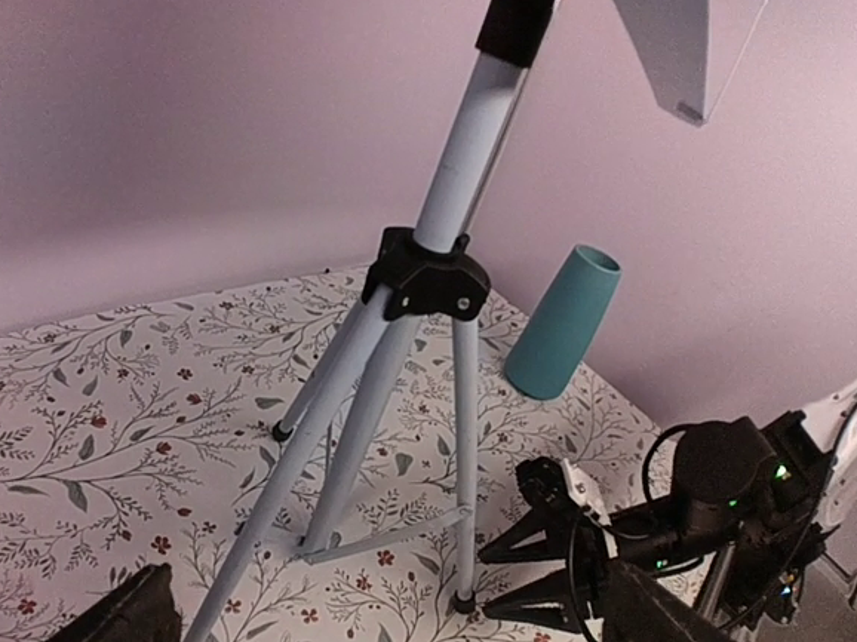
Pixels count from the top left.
Operator: Need to align with the tripod feet at (463, 607): what's my horizontal and vertical correction in centimeters? Count right and up as positive.
Robot: (6.5, -29.4)
Operator: How deep is the tripod feet at (463, 607) relative to the fingertips, in the gripper's pointing direction in centimeters?
Robot: 20.2
Operator: What's the fingertip-to-target distance if the target is the tripod leg at (381, 374) in centimeters?
Robot: 18.4
